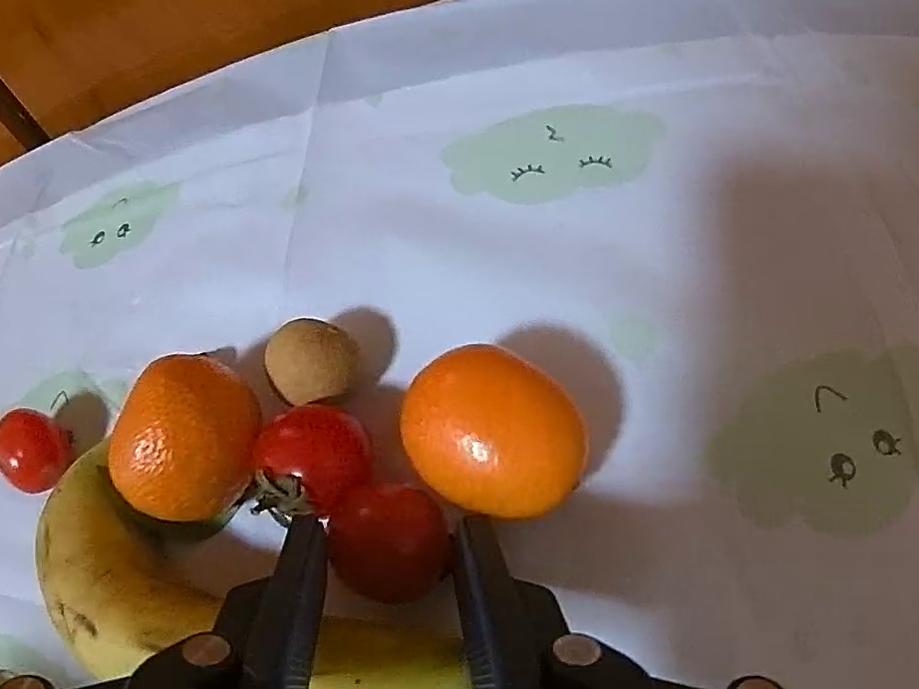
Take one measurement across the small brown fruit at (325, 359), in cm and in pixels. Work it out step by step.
Real size ≈ 2.5 cm
Opposite edges: (263, 365), (360, 357)
Size in pixels = √((360 - 263)² + (365 - 357)²) = 97 px
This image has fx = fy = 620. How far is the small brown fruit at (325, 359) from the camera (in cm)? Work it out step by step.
Distance = focal length × real size / size in pixels = 620 × 2.5 / 97 = 16.0 cm
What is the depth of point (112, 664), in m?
0.114
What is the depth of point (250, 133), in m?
0.236
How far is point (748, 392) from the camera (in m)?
0.126
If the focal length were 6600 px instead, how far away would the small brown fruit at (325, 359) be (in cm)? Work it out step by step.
Distance = focal length × real size / size in pixels = 6600 × 2.5 / 97 = 170.1 cm
